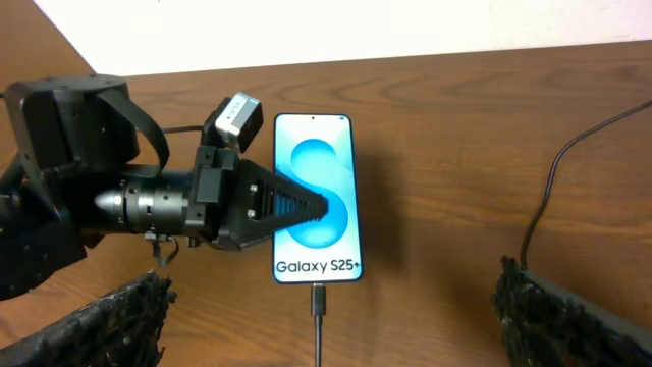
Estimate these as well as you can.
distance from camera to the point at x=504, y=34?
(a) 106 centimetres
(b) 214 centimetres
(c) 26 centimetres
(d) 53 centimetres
d
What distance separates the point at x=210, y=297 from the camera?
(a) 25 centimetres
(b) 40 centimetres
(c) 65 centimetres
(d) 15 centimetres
b
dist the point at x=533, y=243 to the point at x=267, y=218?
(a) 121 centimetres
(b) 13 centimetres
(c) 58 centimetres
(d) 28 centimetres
d
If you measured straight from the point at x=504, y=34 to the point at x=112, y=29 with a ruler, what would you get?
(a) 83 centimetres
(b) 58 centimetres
a
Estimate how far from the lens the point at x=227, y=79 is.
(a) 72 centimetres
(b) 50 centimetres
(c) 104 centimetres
a
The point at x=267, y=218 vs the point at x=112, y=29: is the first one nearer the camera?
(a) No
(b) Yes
b
